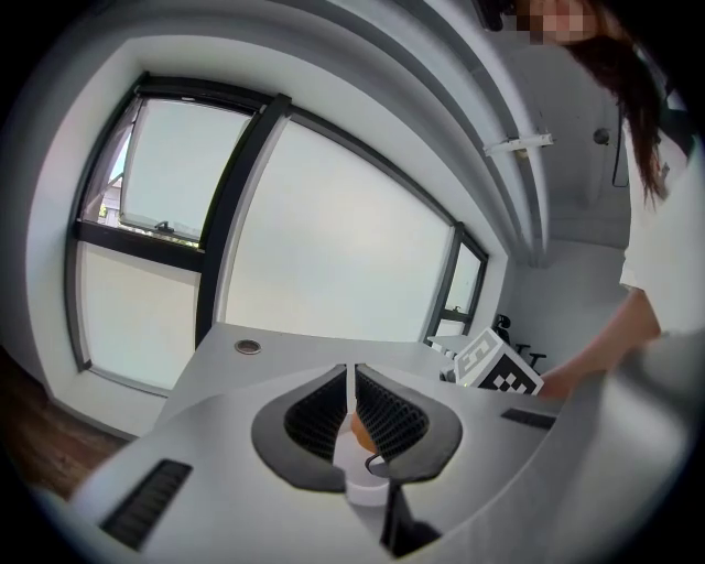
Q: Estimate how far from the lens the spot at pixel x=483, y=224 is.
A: Maybe 1.226 m.
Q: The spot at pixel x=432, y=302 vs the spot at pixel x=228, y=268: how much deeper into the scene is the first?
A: The spot at pixel x=432, y=302 is farther by 0.792 m.
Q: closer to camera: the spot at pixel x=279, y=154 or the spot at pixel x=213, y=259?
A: That's the spot at pixel x=213, y=259.
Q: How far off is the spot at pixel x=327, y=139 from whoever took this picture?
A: Looks like 0.779 m.
